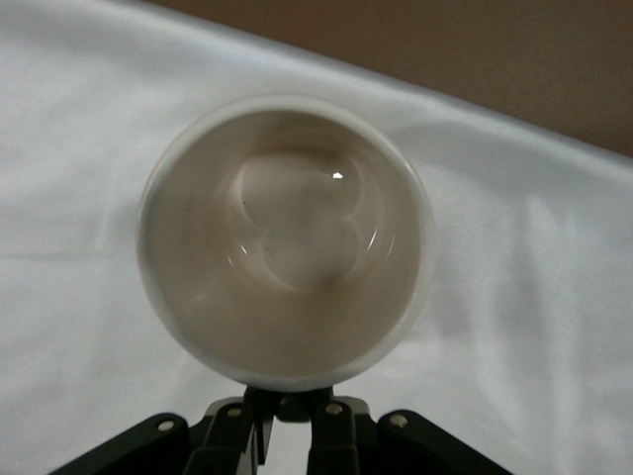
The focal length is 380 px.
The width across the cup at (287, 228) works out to 5.5 inches.
